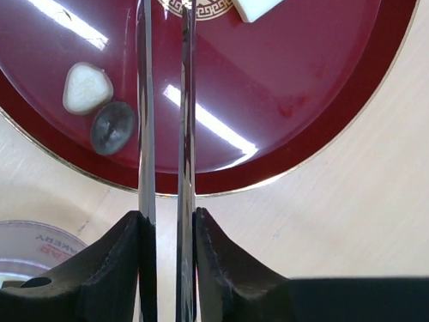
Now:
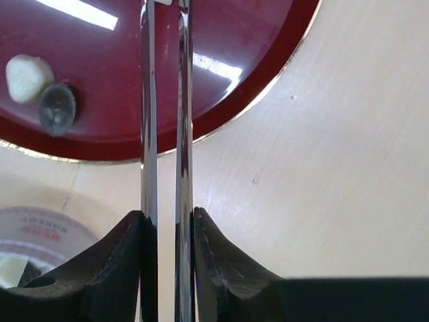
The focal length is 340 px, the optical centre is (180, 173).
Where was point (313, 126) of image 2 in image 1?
[339, 193]
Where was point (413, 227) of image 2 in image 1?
hidden
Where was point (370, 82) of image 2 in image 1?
[393, 162]
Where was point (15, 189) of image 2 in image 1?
[33, 201]
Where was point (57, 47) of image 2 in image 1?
[126, 64]
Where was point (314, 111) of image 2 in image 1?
[343, 179]
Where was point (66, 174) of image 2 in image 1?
[93, 195]
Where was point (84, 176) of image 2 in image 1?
[112, 201]
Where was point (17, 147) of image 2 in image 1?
[60, 158]
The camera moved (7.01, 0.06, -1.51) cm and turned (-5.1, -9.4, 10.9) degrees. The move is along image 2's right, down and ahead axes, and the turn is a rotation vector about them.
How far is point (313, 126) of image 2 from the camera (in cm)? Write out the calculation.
In image 1: (339, 193)
Lens distortion: small
Corrected for the turn = (339, 193) rotated by (5.1, 9.4, -10.9) degrees = (412, 124)
Parallax in x = 412 - 313 = 99 px
Pixels from centre = 412 - 180 = 232 px
Depth = (focal length * move right - pixels from centre * move ahead) / parallax = (340 * 7.01 - 232 * (-1.51)) / 99 = (2383.4 - (-350.32)) / 99 = 2733.72 / 99 = 27.6 cm
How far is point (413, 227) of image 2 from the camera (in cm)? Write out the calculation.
In image 1: hidden, so can't triangulate
Estimated depth ≈ 32.3 cm
